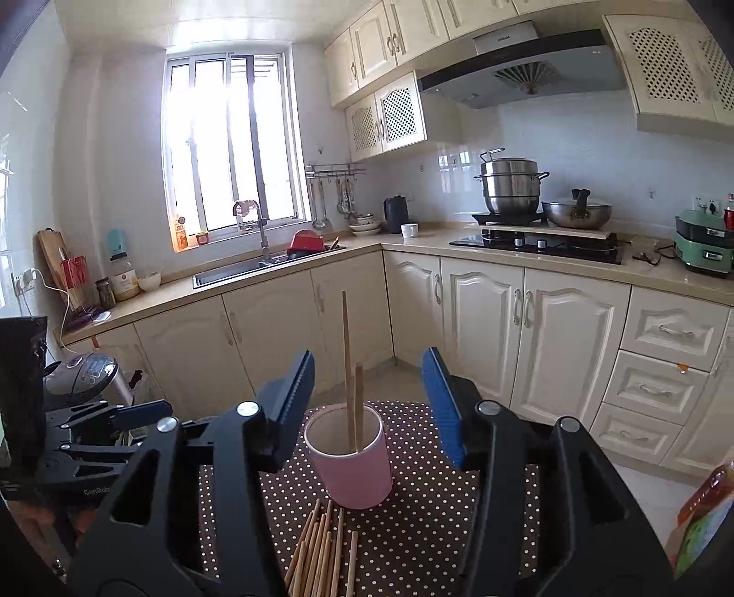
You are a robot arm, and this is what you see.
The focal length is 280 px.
Q1. Looking at this photo, what's the depth of the spot at pixel (362, 292)? [centimetres]
A1. About 157.9cm from the camera.

Q2. Looking at this photo, what's the depth of the spot at pixel (502, 279)? [centimetres]
A2. About 100.8cm from the camera.

Q3. Looking at this photo, what's the depth of the spot at pixel (130, 360)? [centimetres]
A3. About 87.1cm from the camera.

Q4. Looking at this photo, what's the depth of the spot at pixel (601, 340)? [centimetres]
A4. About 71.4cm from the camera.

Q5. Looking at this photo, what's the depth of the spot at pixel (232, 202)? [centimetres]
A5. About 165.4cm from the camera.

Q6. Looking at this photo, what's the depth of the spot at pixel (526, 354)? [centimetres]
A6. About 98.9cm from the camera.

Q7. Please determine how far apart the spot at pixel (502, 279) and the spot at pixel (130, 360) are. [centimetres]
A7. Approximately 158.1cm.

Q8. How much is the distance from the spot at pixel (396, 253) to the spot at pixel (362, 292)? [centimetres]
A8. That's roughly 28.7cm.

